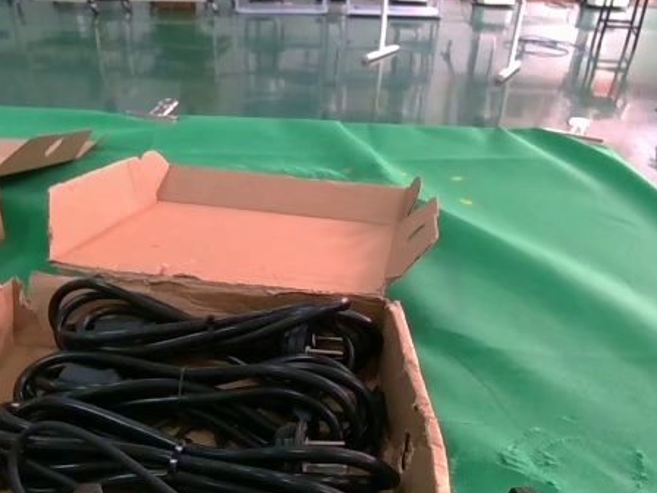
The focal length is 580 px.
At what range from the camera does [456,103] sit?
307.9 centimetres

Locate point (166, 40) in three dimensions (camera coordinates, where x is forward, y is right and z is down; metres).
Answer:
(4.178, -1.191, -1.511)

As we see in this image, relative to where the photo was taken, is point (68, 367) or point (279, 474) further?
point (68, 367)

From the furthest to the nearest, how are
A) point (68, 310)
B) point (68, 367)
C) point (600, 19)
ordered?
1. point (600, 19)
2. point (68, 310)
3. point (68, 367)

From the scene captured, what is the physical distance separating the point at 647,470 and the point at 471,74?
3.442 m

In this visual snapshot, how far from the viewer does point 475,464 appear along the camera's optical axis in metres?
0.292

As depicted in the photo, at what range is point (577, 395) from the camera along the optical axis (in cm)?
33.9

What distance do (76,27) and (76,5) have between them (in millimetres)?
877

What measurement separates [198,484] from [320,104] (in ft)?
9.690

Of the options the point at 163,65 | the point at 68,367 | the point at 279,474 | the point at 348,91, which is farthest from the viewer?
the point at 163,65

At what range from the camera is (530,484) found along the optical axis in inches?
11.09

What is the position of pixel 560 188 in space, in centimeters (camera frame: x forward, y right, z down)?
(57.9, 22.6, -5.6)

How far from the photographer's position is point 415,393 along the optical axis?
10.31 inches

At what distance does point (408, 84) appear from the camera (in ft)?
10.934

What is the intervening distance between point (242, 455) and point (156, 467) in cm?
4.1

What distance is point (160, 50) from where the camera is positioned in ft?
12.970

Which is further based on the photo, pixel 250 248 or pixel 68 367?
pixel 250 248

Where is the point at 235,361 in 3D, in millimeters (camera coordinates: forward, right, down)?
(313, -52, 64)

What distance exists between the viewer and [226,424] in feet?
0.922

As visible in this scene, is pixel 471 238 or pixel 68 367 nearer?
pixel 68 367

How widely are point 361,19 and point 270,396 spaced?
4762 millimetres

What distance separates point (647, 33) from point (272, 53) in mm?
2695

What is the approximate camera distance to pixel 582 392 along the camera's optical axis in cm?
34.0
